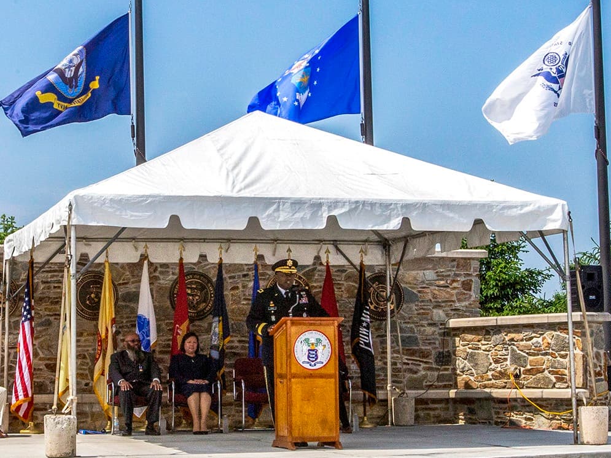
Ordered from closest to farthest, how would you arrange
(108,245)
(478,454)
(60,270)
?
(478,454), (108,245), (60,270)

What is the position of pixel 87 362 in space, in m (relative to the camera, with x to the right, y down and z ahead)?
(-2.22, 1.36, 12.64)

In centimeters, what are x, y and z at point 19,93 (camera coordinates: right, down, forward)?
(-298, -142, 1291)

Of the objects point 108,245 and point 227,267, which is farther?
point 227,267

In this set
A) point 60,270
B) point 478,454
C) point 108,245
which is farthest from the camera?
point 60,270

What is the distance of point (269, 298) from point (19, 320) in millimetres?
2772

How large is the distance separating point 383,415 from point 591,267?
102 inches

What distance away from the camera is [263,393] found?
12.1 m

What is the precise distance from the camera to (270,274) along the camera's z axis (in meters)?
13.1

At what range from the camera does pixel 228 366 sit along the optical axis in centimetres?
1288

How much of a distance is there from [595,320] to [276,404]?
14.2ft

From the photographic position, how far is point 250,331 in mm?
11845

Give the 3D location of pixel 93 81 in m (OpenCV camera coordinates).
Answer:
(-2.27, -1.58, 13.34)

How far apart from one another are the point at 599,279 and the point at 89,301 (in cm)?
511

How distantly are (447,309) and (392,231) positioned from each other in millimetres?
1353

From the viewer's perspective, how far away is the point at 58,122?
13.1 m

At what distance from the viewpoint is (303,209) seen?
9.33 metres

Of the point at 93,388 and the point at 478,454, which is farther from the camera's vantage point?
the point at 93,388

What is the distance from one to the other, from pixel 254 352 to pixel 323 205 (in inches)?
128

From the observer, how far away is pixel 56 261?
12.6 metres

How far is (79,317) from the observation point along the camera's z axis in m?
12.6

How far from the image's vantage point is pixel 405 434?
1131 cm
